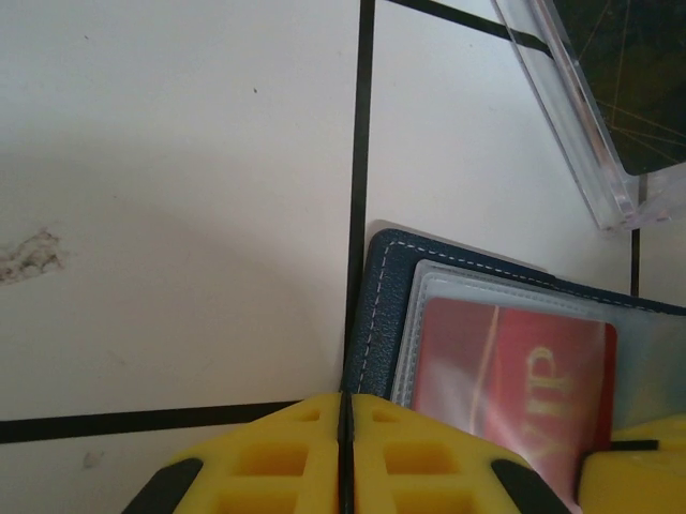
Operator: The spot at pixel (21, 366) or the spot at pixel (388, 241): which one is farther away from the camera? Use a full sentence.
Robot: Of the spot at pixel (21, 366) and the spot at pixel (388, 241), the more remote from the camera is the spot at pixel (388, 241).
Operator: The red card at (504, 375) or the spot at pixel (667, 197): which one is farther away from the camera? Use a full sentence.
Robot: Of the red card at (504, 375) and the spot at pixel (667, 197), the more remote from the camera is the spot at pixel (667, 197).
Operator: The spot at pixel (178, 109) or the spot at pixel (423, 190): which one is farther away from the camera? Use a full sentence.
Robot: Of the spot at pixel (178, 109) and the spot at pixel (423, 190), the more remote from the camera is the spot at pixel (423, 190).
